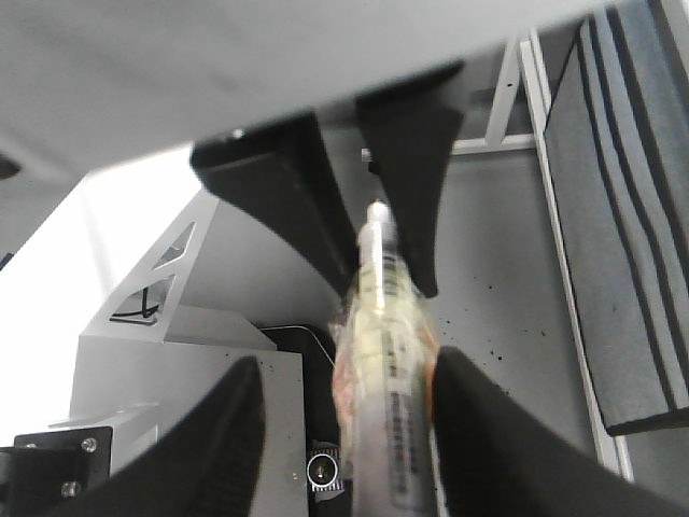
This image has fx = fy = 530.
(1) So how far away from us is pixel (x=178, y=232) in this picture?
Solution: It's 44.5 cm away.
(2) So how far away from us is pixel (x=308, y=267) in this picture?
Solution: It's 115.8 cm away.
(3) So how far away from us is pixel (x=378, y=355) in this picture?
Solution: It's 11.0 cm away.
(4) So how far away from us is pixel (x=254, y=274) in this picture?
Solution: It's 117.0 cm away.
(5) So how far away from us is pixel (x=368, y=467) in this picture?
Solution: It's 9.2 cm away.
